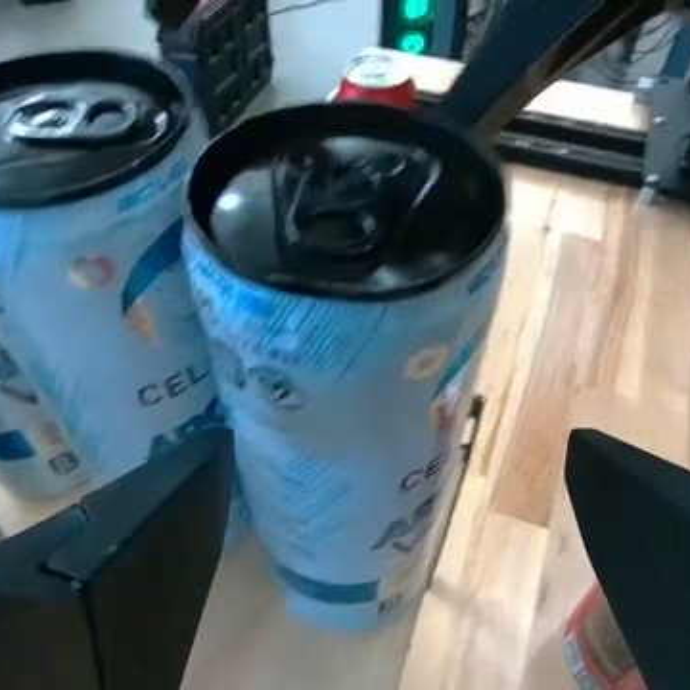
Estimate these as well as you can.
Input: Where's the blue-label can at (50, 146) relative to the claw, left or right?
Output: left
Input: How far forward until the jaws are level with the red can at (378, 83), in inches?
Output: 17.1
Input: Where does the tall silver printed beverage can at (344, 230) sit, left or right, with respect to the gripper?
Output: left
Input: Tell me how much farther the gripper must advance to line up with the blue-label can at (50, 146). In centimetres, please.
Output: 2.4
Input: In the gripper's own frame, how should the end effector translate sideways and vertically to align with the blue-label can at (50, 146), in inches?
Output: left by 2.6; up by 2.0
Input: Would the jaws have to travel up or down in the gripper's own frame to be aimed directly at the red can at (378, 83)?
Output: up
